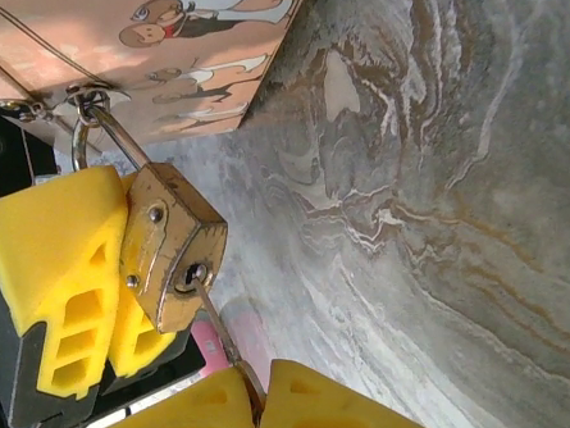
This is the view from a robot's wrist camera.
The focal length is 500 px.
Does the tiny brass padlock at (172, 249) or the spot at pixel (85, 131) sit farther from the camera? the spot at pixel (85, 131)
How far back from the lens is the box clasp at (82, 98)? about 13.4 cm
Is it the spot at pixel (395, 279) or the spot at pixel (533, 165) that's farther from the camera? the spot at pixel (395, 279)
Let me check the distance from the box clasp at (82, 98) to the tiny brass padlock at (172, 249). about 6.0 cm
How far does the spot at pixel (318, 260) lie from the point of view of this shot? about 17.1 cm
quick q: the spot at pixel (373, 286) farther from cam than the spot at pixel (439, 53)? yep
